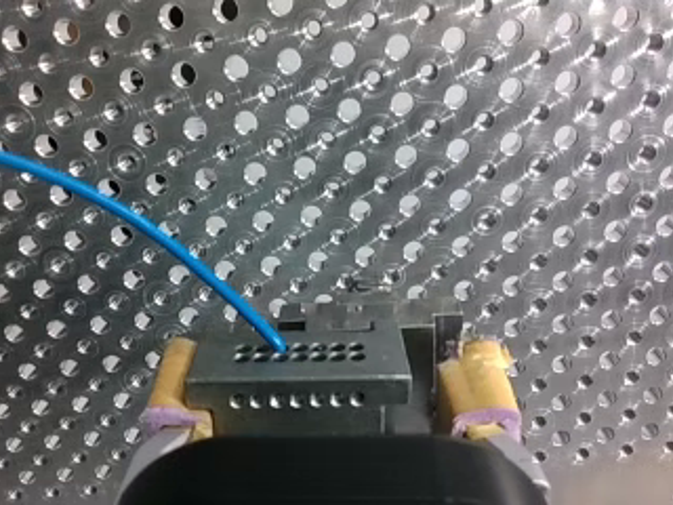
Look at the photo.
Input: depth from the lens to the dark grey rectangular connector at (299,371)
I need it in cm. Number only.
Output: 13
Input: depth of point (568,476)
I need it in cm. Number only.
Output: 30
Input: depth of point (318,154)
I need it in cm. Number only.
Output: 25
